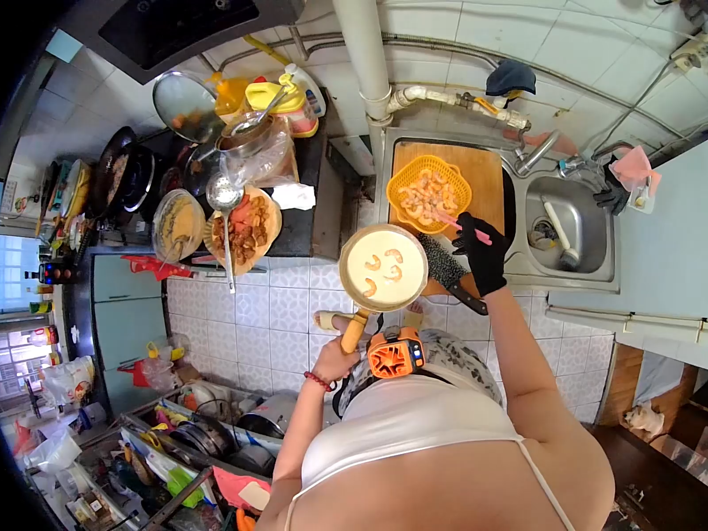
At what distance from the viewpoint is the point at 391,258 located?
596 mm

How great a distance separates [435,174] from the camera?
60.9 centimetres

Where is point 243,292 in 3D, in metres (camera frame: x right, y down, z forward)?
(-0.669, 0.158, 1.547)

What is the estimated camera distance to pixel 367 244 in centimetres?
60.7

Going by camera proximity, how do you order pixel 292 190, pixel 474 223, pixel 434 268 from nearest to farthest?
pixel 474 223 < pixel 434 268 < pixel 292 190

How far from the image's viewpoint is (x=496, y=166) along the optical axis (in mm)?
605

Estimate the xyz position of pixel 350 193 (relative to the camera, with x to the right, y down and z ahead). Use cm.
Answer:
(-2.4, -36.0, 133.1)

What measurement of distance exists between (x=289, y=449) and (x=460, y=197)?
0.625 m

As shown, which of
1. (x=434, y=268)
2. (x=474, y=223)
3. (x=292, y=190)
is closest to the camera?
(x=474, y=223)

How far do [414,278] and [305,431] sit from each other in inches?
15.23

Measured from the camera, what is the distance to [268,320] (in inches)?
58.79

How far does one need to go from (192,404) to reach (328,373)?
4.553ft

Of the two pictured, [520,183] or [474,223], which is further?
[520,183]

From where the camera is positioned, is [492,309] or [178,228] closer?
[492,309]

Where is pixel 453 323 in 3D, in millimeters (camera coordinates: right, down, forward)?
(508, 297, 1316)

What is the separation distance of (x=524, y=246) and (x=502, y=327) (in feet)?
1.091

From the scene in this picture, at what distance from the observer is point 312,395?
1.410 ft

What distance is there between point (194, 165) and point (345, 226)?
2.474 feet

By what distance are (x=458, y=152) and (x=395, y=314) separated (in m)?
0.944

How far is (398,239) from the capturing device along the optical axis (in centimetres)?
59.0

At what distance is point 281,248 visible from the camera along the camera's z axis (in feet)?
2.357

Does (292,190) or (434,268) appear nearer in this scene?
(434,268)

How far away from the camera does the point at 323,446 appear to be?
0.896 feet
